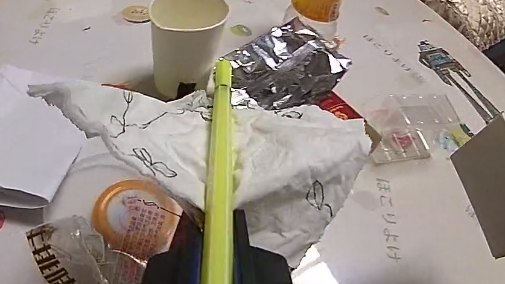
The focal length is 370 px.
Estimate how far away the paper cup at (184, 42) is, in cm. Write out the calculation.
Physical span ≈ 5.8 cm
Endpoints: (151, 45), (221, 40)
Span in pixels = sqrt((221 - 151)^2 + (45 - 40)^2) = 70 px
Depth = focal length * physical span / span in pixels = 370 * 5.8 / 70 = 30.7 cm
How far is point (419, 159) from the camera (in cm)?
35.2
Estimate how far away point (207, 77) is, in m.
0.334
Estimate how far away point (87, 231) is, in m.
0.163
